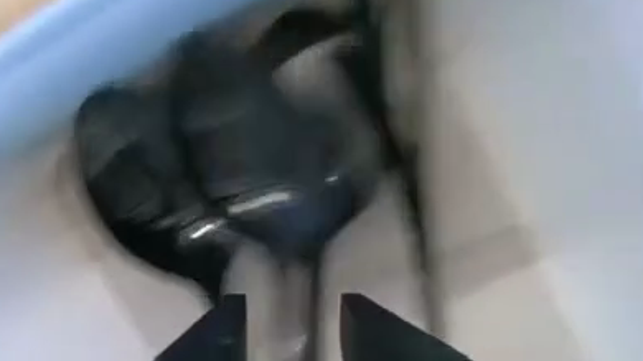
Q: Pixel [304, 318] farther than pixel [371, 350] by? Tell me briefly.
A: With pixel [371, 350] set to zero depth, pixel [304, 318] sits at 2.3 inches.
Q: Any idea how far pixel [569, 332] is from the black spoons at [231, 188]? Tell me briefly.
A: Measured in 3D, the distance from pixel [569, 332] to the black spoons at [231, 188] is 3.9 inches.
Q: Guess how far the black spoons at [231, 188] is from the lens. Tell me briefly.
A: From the lens, the black spoons at [231, 188] is about 4.7 inches away.
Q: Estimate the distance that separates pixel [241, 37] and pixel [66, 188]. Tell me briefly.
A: The estimated distance from pixel [66, 188] to pixel [241, 37] is 2.4 inches.
